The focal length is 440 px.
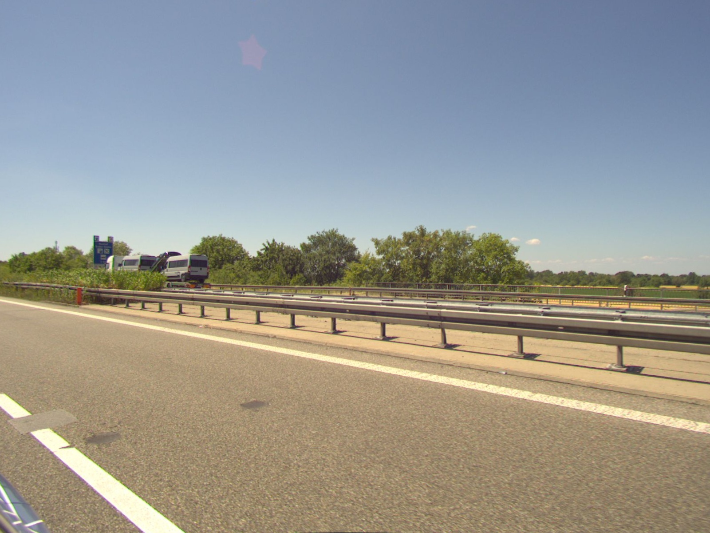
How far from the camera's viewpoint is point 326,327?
1023 centimetres

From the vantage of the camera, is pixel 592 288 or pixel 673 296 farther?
pixel 592 288

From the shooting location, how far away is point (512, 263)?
1285 inches

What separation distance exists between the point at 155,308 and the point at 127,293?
2158 mm

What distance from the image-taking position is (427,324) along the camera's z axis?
7474mm

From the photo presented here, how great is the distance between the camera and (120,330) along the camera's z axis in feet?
36.0

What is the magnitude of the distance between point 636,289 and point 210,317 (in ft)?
70.1

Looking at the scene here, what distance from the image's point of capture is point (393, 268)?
39.2 m

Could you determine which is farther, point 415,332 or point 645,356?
point 415,332

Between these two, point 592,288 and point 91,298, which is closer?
point 91,298

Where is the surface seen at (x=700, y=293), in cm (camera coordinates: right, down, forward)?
(1656, 125, 2149)

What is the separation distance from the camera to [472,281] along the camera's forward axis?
32461mm

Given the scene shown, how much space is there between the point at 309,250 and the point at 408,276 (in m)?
16.3

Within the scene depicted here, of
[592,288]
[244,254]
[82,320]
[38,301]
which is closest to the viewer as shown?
[82,320]

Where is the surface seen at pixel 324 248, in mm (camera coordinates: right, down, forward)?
(-3457, -1932, 49448)

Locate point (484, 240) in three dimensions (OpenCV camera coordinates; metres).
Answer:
(10.15, -2.01, 34.83)

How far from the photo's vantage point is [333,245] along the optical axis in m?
47.7

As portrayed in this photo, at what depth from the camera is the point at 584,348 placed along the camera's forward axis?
7.39 m

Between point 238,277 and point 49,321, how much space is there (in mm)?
41411

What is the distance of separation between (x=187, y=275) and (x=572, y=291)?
100 feet

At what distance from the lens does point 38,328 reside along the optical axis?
11.7 metres

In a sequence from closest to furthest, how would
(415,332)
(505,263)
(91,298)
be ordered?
(415,332) < (91,298) < (505,263)

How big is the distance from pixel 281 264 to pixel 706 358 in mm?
44002
